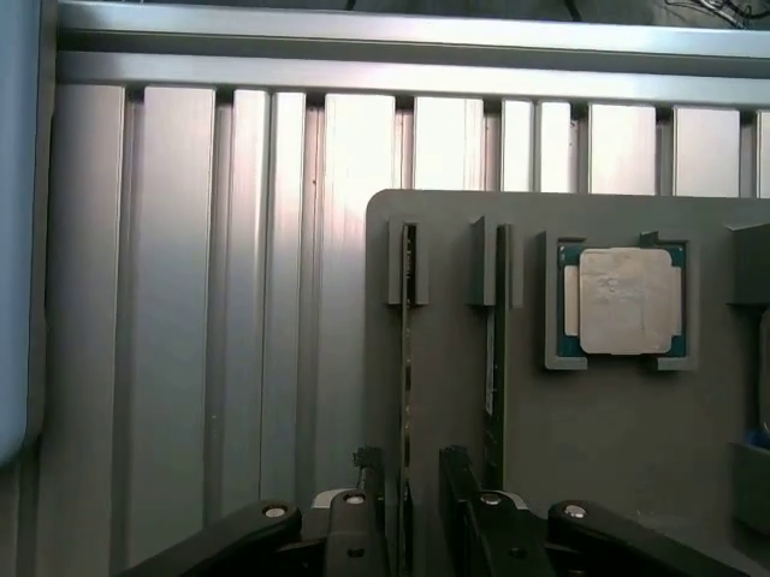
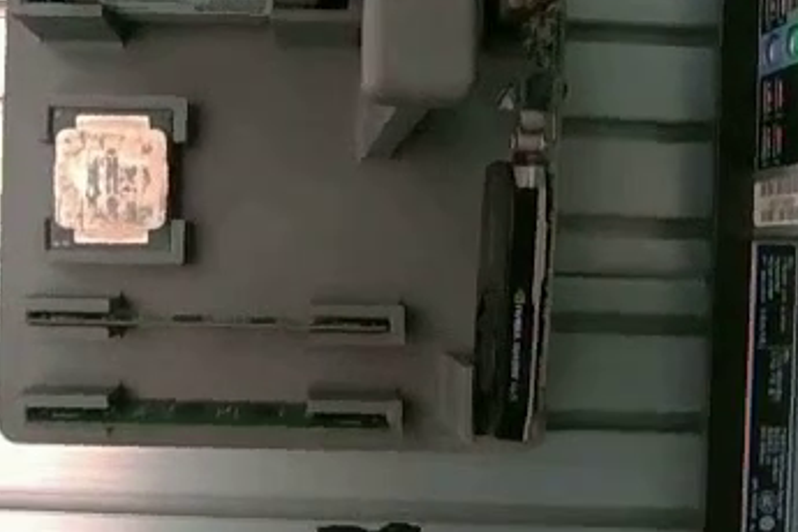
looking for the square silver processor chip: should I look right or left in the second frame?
left
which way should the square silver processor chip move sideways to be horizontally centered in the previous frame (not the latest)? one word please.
left
